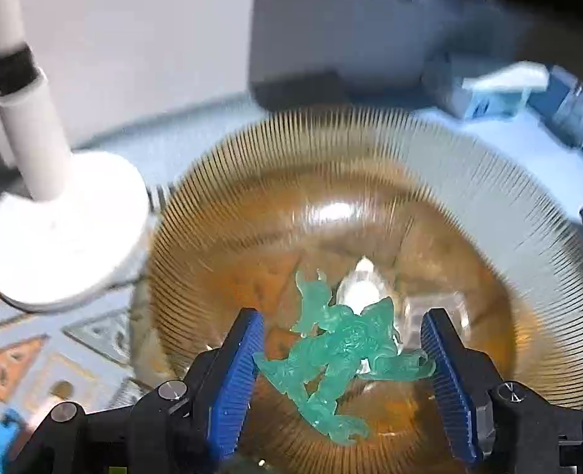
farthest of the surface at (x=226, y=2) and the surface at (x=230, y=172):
the surface at (x=226, y=2)
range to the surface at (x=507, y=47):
18.5 inches
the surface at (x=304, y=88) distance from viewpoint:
15.5 inches
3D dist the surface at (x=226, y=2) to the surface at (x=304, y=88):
5.3 inches
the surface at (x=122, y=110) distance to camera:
13.0 inches
